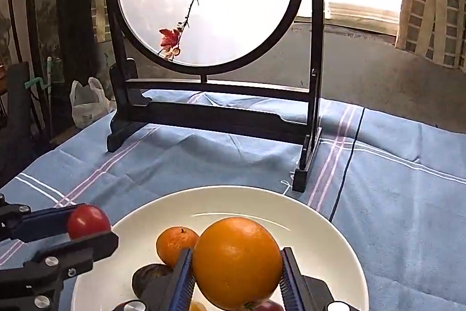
For the orange near <236, 257>, the width is 3.7 cm.
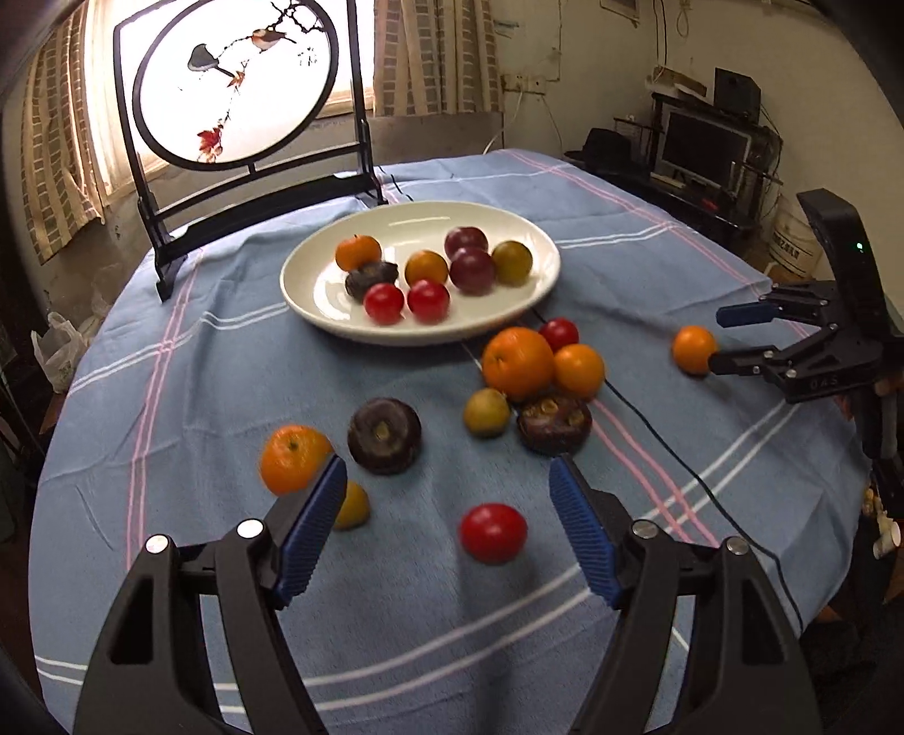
For the dark brown round fruit near <384, 432>, the width is 4.0 cm.
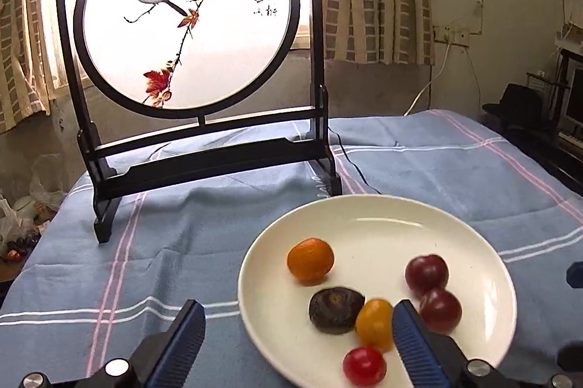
For the orange fruit near <311, 257>, the width is 4.2 cm.
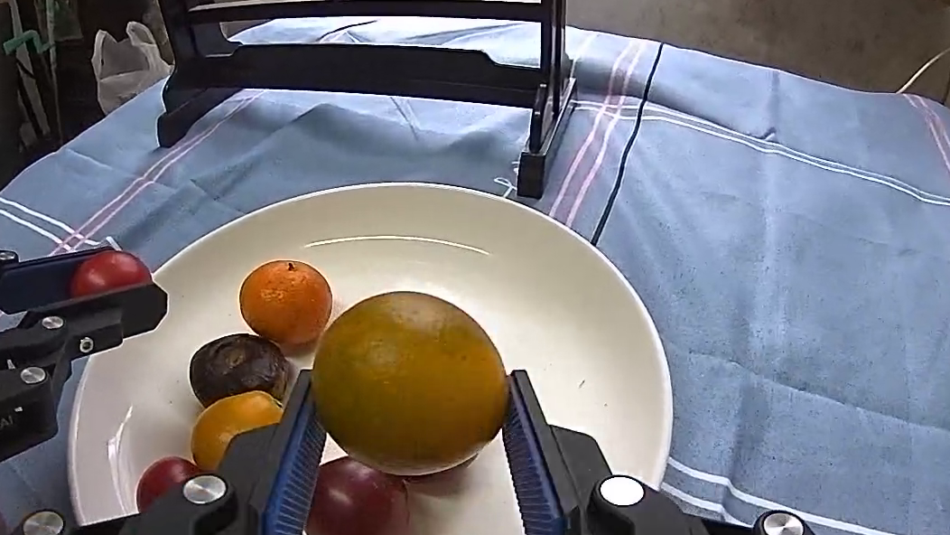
For the yellow-green orange near <409, 381>, the width is 3.8 cm.
